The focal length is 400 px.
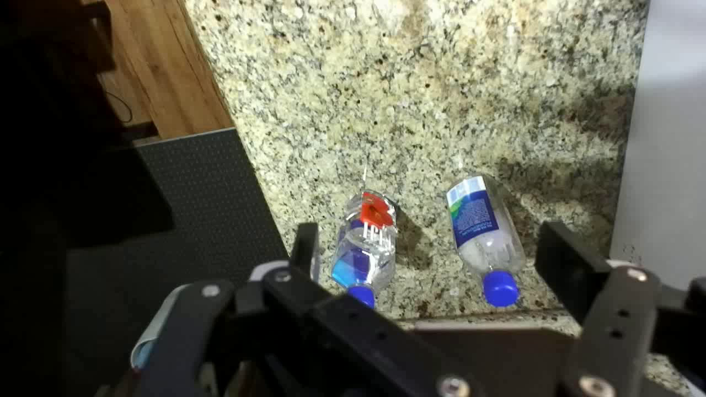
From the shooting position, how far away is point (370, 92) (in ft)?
1.537

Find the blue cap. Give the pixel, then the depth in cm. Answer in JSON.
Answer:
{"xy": [500, 288], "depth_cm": 37.7}

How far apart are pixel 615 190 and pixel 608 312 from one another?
1.634 ft

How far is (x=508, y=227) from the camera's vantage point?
0.417 metres

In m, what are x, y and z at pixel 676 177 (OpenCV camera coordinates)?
(0.301, -0.021, 0.380)

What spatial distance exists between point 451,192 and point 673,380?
1.243 ft

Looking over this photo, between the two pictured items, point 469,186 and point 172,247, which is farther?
point 172,247

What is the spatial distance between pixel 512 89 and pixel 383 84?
14.4 cm

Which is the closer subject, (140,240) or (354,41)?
(354,41)

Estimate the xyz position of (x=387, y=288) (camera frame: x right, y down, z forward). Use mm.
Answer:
(49, 138, 626)

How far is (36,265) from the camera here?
76.76 inches

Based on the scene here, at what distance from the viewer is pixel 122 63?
1.366 metres

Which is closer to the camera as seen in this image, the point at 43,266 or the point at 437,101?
the point at 437,101

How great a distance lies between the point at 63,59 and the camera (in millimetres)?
1375

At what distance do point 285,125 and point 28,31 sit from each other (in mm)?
987

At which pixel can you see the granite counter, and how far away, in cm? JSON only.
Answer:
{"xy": [386, 82], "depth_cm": 46.0}

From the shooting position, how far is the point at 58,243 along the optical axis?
73.19 inches

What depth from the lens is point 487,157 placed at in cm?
50.1

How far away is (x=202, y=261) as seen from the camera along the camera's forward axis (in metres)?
1.836
